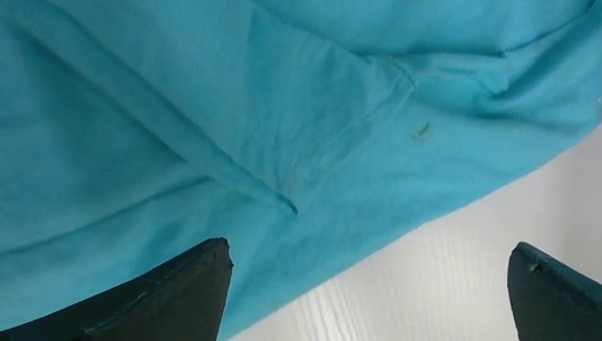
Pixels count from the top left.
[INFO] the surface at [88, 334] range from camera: 3 inches
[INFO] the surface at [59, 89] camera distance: 6 inches
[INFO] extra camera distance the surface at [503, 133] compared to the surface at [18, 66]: 4 inches
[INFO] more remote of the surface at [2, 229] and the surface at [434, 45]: the surface at [434, 45]
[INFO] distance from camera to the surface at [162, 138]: 7 inches
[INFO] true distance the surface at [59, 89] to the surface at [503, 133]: 8 inches
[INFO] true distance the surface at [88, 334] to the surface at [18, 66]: 4 inches
